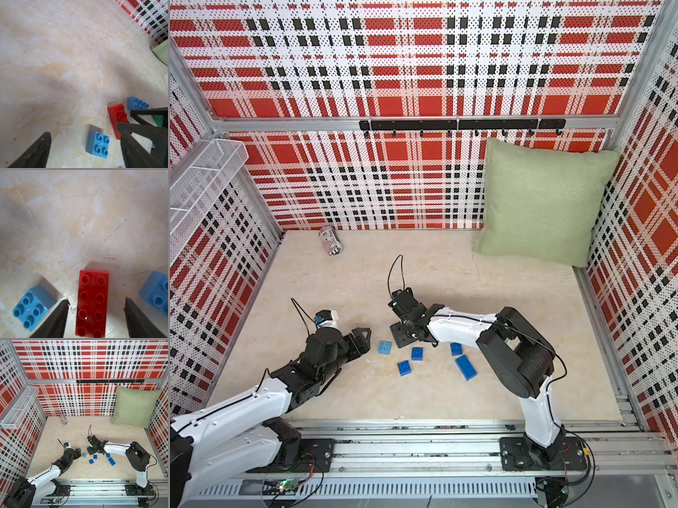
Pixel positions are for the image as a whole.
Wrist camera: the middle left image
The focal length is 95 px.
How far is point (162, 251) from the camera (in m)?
0.112
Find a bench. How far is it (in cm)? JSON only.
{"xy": [61, 221], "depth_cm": 12.8}
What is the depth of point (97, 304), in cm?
9.6
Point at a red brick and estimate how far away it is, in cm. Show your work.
Location: (91, 304)
Edge pixels: (77, 302), (107, 305)
Apparent size = √((107 − 77)² + (305 − 302)²) = 30 px
Physical size ≈ 3.1 cm
Distance = focal length × physical size ÷ apparent size = 95 × 3.1 ÷ 30 = 9.8 cm
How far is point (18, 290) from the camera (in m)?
0.129
